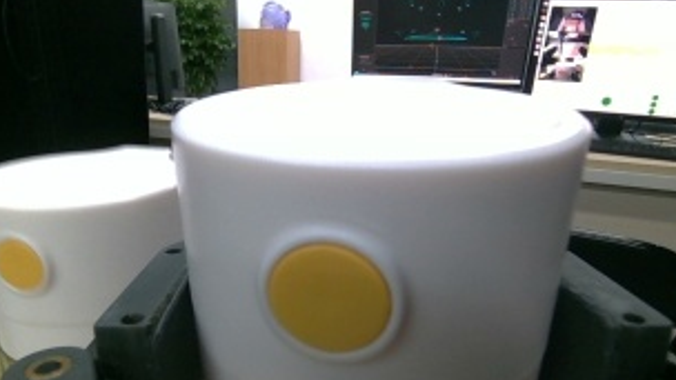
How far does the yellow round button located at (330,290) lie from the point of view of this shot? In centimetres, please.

6

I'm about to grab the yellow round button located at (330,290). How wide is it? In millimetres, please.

15

